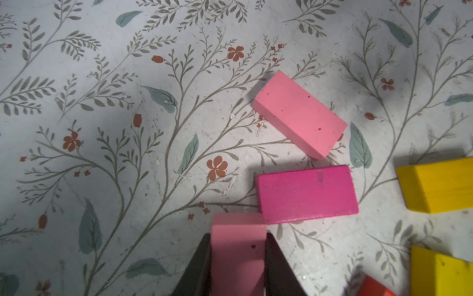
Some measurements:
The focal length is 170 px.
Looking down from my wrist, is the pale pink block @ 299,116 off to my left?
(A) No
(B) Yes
A
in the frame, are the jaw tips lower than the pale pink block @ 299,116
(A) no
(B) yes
B
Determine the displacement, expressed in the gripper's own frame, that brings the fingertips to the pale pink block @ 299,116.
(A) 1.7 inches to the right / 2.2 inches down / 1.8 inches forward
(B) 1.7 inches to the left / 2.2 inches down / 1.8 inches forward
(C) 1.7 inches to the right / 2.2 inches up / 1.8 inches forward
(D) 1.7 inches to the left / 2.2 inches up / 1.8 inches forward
C
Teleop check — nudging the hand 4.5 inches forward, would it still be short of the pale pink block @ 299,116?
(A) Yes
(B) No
B
